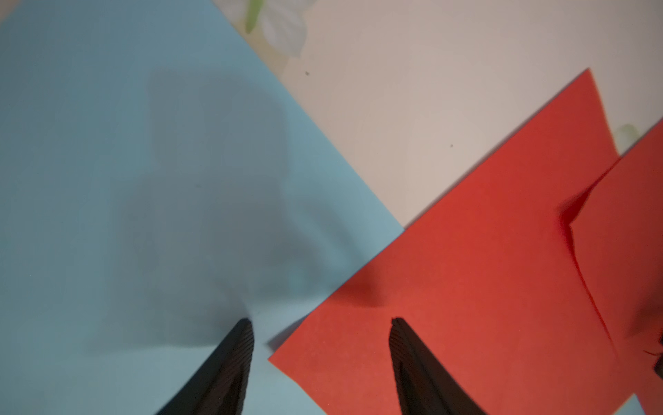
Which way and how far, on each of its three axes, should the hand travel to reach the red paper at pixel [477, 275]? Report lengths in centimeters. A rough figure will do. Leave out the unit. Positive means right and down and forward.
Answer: 8, -1, 2
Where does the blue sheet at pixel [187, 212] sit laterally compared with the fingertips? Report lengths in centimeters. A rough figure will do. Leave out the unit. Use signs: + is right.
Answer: -5
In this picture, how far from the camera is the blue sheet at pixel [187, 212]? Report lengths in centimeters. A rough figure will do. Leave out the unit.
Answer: 9
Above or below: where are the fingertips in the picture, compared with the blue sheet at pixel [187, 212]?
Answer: below
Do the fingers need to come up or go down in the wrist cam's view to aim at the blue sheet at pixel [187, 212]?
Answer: up
